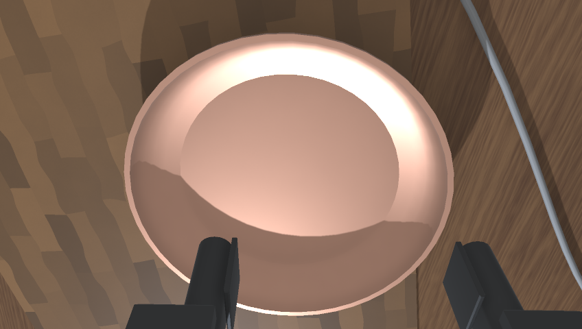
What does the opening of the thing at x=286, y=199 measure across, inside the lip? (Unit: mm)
184 mm

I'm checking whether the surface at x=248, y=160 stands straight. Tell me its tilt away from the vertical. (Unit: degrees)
90°

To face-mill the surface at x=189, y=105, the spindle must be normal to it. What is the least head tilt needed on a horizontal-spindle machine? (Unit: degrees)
68°

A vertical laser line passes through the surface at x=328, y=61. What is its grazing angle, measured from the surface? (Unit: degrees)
63°

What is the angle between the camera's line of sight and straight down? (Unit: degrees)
29°

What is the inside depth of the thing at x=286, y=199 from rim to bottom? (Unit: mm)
22 mm

